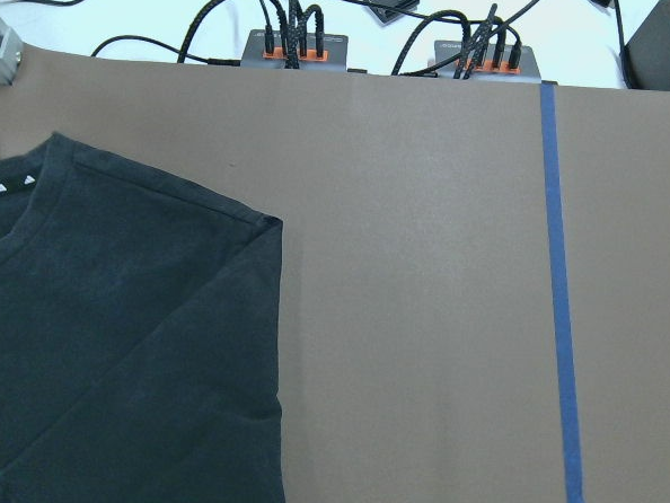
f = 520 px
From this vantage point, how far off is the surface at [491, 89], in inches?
14.8 inches.

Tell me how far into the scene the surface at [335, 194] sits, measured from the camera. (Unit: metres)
0.347 metres.

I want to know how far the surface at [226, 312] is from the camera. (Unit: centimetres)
31.4 centimetres.

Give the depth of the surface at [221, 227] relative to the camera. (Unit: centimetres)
33.5 centimetres.

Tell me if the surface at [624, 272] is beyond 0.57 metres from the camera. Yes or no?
No.

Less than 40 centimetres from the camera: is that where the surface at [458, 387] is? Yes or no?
Yes.

